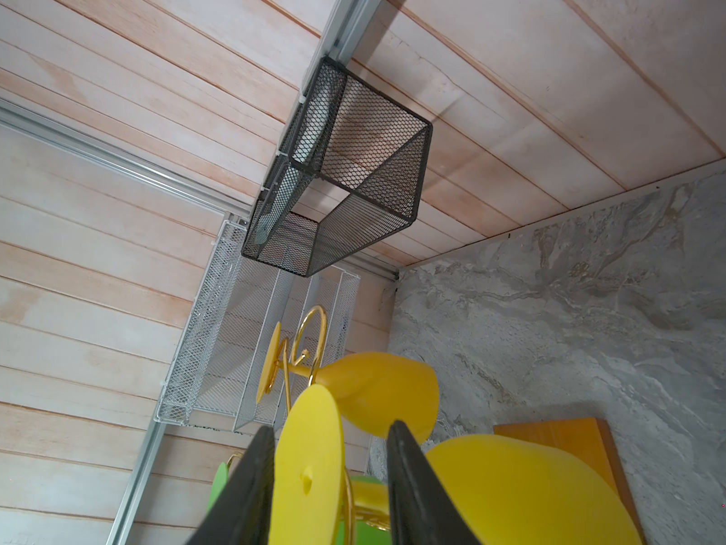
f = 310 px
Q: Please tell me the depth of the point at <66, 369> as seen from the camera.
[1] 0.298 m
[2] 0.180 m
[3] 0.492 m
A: [3]
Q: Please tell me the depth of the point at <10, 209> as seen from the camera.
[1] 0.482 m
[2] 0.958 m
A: [1]
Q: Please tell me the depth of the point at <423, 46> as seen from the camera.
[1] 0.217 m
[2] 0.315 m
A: [2]
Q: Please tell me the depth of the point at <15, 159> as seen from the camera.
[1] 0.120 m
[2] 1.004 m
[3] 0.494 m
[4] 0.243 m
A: [3]
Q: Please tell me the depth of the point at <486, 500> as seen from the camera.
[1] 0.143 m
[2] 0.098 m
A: [1]
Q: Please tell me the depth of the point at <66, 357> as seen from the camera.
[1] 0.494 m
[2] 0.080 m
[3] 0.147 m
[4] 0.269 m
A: [1]
